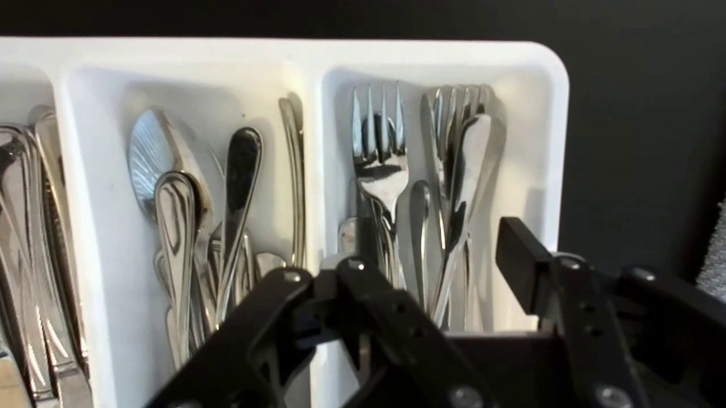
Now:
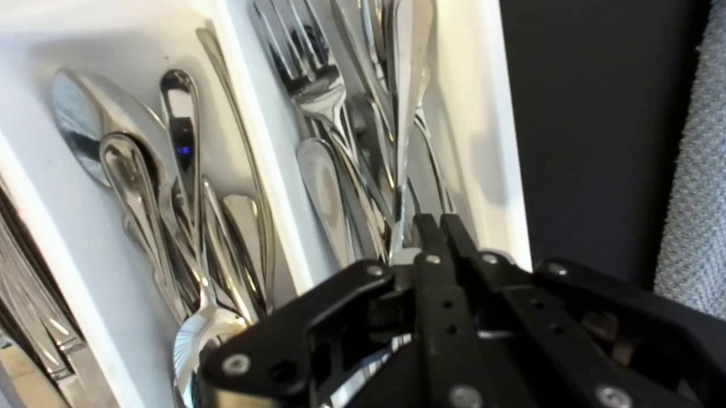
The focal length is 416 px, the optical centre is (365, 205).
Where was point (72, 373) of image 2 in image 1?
[56, 397]
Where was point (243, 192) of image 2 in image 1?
[277, 253]
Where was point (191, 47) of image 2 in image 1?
[270, 111]
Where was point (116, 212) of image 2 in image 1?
[152, 245]
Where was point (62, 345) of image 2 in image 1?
[56, 367]
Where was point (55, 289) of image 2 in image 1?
[69, 310]
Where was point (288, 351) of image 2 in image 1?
on the gripper
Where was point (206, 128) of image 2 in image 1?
[261, 185]
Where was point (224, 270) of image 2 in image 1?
hidden
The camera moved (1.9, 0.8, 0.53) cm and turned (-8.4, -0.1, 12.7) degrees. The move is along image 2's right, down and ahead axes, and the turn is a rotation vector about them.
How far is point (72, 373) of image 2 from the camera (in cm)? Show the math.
In image 1: (56, 397)
Lens distortion: small
Without the rotation = (56, 397) rotated by (8.4, 0.1, -12.7) degrees = (117, 385)
Parallax in x = 117 - 72 = 45 px
Pixels from centre = 117 - 365 = -248 px
Depth = (focal length * move right - pixels from centre * move ahead) / parallax = (416 * 1.9 - (-248) * 0.53) / 45 = (790.4 - (-131.44)) / 45 = 921.84 / 45 = 20.5 cm
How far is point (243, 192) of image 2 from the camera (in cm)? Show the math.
In image 1: (277, 253)
Lens distortion: small
Without the rotation = (277, 253) rotated by (8.4, 0.1, -12.7) degrees = (284, 210)
Parallax in x = 284 - 243 = 41 px
Pixels from centre = 284 - 365 = -81 px
Depth = (focal length * move right - pixels from centre * move ahead) / parallax = (416 * 1.9 - (-81) * 0.53) / 41 = (790.4 - (-42.93)) / 41 = 833.33 / 41 = 20.3 cm
